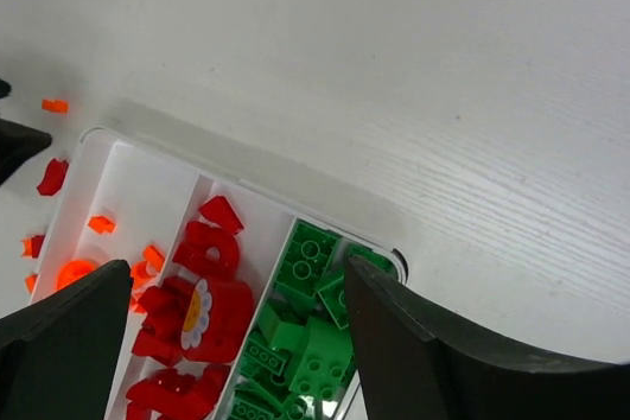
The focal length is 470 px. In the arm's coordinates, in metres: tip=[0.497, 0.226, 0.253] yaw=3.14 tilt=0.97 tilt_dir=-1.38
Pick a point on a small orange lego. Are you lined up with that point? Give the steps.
Small orange lego: at (101, 224)
Going straight down, the gripper lands at: (320, 252)
Gap right in the image ≈ -0.185 m
Gap up in the image ≈ 0.024 m
Image right, in the arm's axes = (cos(yaw), sin(yaw)) = (cos(3.14), sin(3.14)) = (-1.000, 0.002)
Image up, in the arm's axes = (-sin(yaw), cos(yaw)) = (-0.002, -1.000)
Move = gap right × image right + gap up × image up = -0.185 × (-1.000, 0.002) + 0.024 × (-0.002, -1.000) = (0.185, -0.024) m
New position = tip + move = (0.497, 0.226) + (0.185, -0.024) = (0.682, 0.202) m
Distance to move = √(0.185² + (-0.024)²) = 0.187 m
Lined up (within 0.02 m)? 0.187 ≥ 0.02, so no
